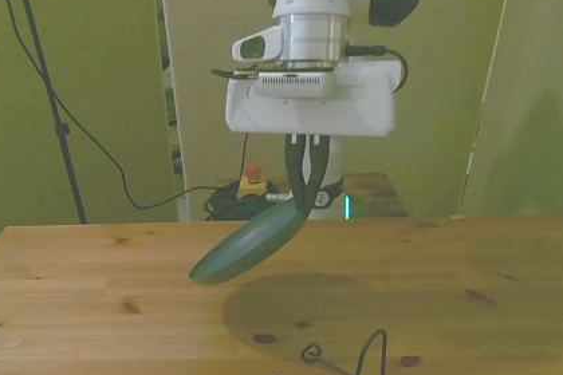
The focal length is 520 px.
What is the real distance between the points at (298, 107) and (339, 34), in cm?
8.8
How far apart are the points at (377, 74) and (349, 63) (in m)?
0.03
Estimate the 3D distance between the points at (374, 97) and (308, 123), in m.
0.08
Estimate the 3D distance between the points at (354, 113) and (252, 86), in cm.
12.6
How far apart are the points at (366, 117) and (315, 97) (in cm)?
6.2
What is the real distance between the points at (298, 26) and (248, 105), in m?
0.11
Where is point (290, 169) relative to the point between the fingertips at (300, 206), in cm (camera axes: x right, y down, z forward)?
-1.5, -4.3, -1.9
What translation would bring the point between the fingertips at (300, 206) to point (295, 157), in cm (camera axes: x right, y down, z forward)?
-1.0, -5.7, -2.6
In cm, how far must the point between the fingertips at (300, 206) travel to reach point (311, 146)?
7.7
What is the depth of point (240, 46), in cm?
58.6
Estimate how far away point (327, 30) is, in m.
0.54
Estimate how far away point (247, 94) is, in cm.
61.3
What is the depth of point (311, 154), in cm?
60.9
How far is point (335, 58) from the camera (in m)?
0.56
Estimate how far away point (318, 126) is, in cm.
59.0
